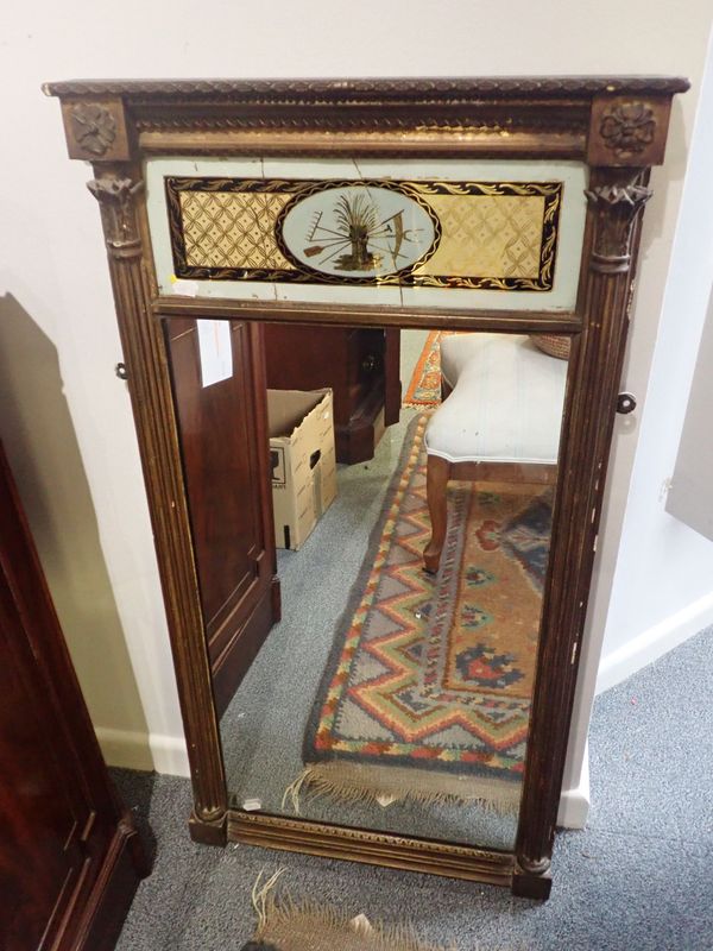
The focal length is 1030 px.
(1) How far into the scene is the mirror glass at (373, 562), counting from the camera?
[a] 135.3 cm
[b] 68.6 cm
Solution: a
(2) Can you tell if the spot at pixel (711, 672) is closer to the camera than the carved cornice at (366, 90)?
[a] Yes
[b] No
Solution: b
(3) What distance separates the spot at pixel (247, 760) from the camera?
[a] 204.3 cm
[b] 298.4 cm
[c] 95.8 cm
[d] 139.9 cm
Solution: d
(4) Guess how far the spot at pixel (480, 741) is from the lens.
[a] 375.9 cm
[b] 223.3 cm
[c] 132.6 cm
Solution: c
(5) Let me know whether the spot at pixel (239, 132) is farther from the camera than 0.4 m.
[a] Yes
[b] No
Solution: a
